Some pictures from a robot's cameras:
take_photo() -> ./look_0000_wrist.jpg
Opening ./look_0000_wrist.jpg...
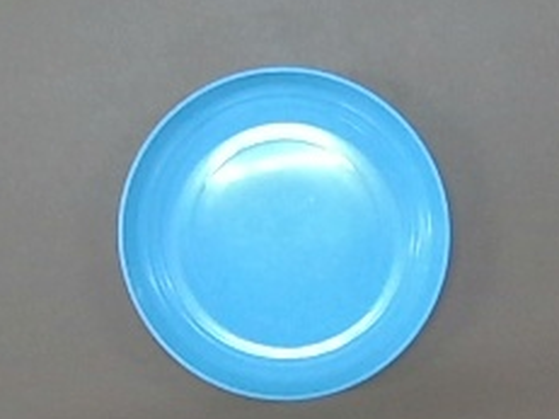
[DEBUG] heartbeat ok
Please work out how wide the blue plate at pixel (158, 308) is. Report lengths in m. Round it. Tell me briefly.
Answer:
The physical width of the blue plate at pixel (158, 308) comes out to 0.20 metres.
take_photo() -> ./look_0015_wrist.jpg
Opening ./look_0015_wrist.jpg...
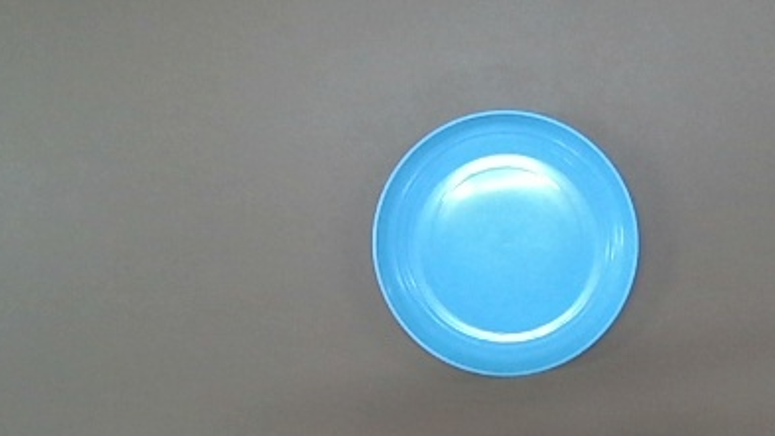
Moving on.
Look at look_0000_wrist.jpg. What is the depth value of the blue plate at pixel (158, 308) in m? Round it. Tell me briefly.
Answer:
The z-distance from the camera to the blue plate at pixel (158, 308) is 0.57 metres.
